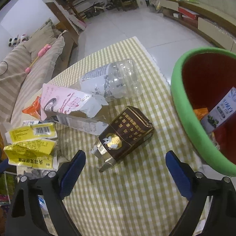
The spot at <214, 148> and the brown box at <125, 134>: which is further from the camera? The brown box at <125, 134>
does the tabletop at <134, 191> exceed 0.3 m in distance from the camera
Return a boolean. False
